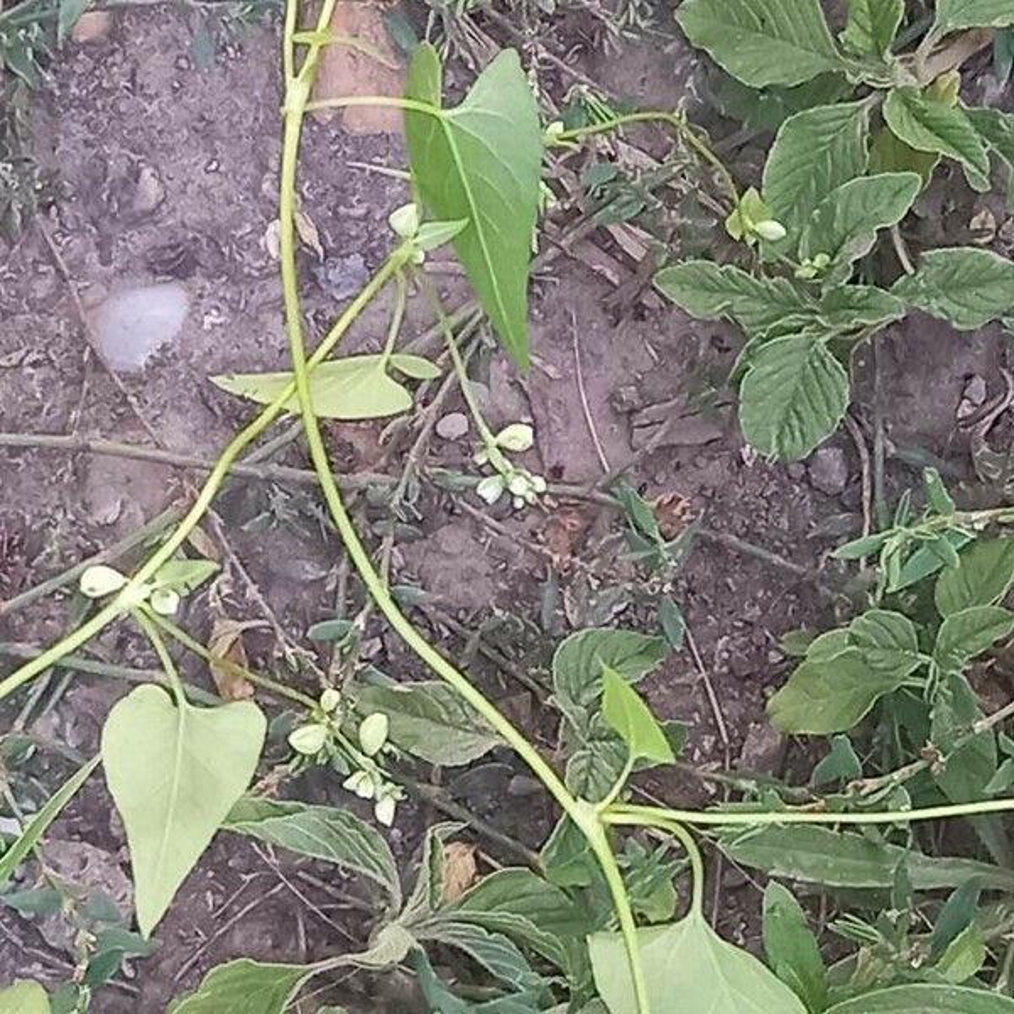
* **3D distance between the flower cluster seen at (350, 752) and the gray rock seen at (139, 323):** 0.077 m
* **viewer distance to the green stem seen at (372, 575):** 0.292 m
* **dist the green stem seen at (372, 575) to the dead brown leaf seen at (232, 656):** 0.068 m
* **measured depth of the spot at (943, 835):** 0.354 m
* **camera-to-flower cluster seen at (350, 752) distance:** 0.320 m
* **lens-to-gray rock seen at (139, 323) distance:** 0.359 m
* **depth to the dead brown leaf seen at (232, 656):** 0.354 m
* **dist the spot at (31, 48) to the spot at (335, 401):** 0.087 m
